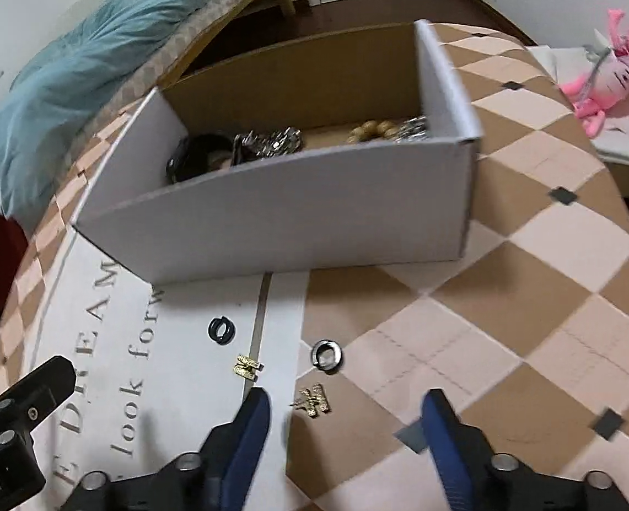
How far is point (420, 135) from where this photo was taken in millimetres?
189

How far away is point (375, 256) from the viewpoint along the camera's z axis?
0.150 metres

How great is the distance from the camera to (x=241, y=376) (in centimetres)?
14.6

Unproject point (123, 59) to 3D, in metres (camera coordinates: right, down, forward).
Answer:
(-0.380, -0.402, 0.514)

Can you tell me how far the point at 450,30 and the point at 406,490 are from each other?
395 mm

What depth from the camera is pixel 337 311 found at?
150 mm

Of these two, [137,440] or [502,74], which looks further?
[502,74]

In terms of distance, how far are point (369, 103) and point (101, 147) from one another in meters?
0.357

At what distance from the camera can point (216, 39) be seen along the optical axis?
76.24 inches

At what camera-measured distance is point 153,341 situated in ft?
0.566

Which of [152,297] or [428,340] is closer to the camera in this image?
[428,340]

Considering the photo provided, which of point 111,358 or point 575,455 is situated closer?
point 575,455

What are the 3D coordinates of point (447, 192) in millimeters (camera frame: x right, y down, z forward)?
(45, -23, 109)

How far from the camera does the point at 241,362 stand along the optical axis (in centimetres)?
14.9

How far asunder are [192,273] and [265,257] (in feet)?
0.154

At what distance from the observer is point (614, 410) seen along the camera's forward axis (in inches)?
3.43

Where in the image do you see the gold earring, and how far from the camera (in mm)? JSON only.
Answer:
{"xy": [312, 402], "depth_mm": 129}

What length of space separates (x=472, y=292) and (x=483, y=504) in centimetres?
9.7
